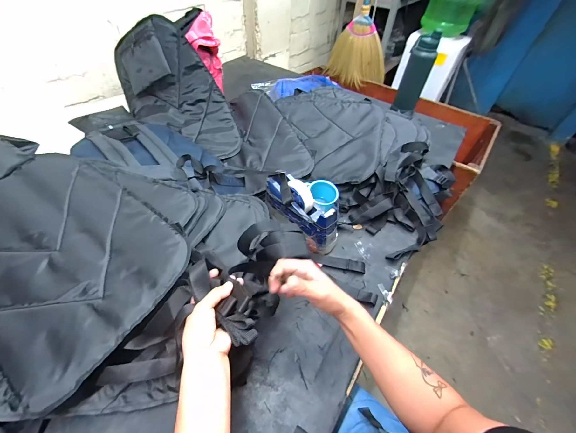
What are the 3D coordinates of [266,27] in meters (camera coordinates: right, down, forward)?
(-0.118, -1.027, 1.350)

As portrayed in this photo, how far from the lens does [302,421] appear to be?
1.273ft

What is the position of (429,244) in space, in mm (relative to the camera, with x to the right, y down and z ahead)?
(898, 181, 1579)

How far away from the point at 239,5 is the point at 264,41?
207 mm

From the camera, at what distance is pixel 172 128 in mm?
794

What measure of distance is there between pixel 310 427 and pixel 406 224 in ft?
1.606

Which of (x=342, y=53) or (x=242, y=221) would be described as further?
(x=342, y=53)

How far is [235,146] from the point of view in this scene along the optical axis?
779 mm

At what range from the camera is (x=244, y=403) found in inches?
15.69

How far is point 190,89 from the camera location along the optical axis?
2.532ft

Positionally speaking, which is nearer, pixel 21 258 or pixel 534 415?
pixel 21 258

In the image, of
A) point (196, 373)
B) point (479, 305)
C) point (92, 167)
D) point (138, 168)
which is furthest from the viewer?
point (479, 305)

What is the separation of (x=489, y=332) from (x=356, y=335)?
4.532 feet

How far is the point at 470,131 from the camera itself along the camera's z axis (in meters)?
1.537

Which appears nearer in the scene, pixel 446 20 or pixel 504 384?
pixel 504 384

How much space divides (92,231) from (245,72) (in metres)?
1.181

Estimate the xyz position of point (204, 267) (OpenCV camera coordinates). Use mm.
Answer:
(-128, 78, 379)

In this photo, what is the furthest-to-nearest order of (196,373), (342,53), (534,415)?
(342,53)
(534,415)
(196,373)

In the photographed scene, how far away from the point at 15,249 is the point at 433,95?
202.4 centimetres

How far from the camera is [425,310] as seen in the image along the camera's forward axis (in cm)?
135.5

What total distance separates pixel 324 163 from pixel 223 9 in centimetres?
105.5

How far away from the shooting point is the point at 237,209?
57.2cm

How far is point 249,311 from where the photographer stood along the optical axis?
14.01 inches
